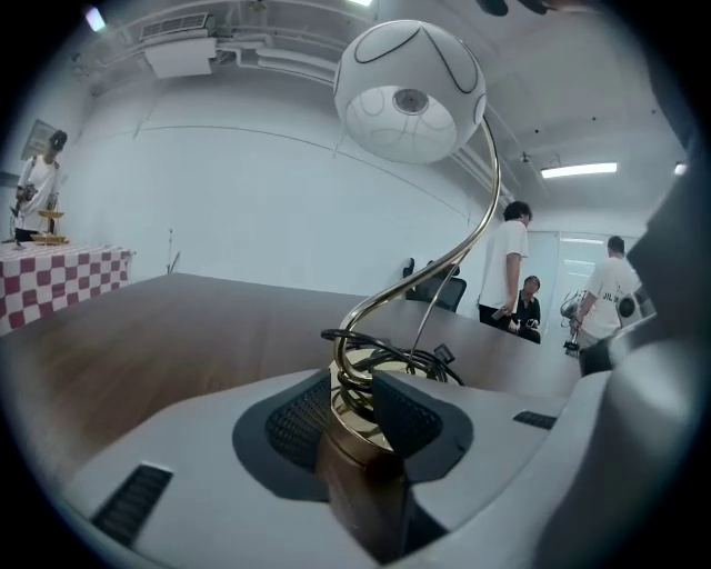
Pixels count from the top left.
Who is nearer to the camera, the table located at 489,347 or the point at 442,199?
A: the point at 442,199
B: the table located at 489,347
B
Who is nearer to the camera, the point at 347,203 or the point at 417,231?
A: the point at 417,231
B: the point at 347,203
B
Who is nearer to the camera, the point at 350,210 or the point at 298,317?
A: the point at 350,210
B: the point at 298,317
B
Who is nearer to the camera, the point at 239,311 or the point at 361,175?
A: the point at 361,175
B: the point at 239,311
B
